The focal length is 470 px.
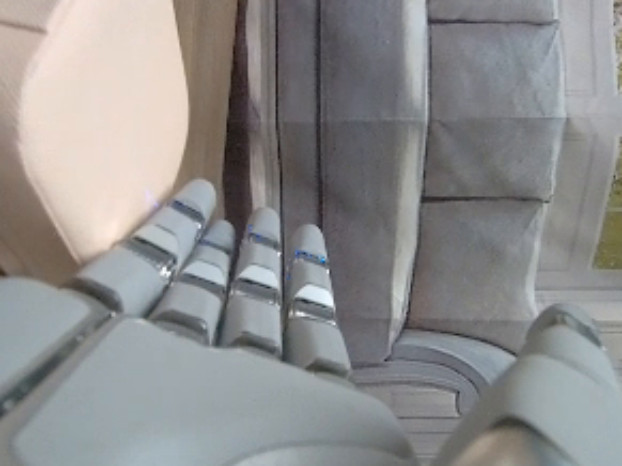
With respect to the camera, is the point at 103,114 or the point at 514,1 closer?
the point at 103,114

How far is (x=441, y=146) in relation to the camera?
538 mm

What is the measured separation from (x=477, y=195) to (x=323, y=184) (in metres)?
0.184

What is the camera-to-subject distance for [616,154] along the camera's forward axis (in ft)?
1.678

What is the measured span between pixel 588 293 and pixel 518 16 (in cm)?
32.1

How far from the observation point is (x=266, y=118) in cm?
54.9

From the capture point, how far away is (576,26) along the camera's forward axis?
0.521 meters

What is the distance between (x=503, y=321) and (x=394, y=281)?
143 mm

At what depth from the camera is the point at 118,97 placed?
0.396 feet

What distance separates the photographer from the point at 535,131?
1.698 feet

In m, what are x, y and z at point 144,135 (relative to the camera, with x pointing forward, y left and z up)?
(0.140, 0.047, 0.026)

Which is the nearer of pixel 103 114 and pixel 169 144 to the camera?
pixel 103 114

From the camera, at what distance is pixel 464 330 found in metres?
0.571

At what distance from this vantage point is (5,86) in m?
0.086

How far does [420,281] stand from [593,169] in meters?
0.229

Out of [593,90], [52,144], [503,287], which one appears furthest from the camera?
[503,287]

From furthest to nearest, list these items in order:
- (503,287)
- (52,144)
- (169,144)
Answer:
1. (503,287)
2. (169,144)
3. (52,144)

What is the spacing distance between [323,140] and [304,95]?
51mm

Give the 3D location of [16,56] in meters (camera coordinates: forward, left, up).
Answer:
(0.088, 0.052, 0.029)

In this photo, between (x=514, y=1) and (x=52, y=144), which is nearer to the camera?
(x=52, y=144)

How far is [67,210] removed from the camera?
4.07 inches

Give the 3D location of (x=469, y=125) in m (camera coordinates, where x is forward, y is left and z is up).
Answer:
(0.524, -0.179, 0.112)

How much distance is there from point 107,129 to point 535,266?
563 mm
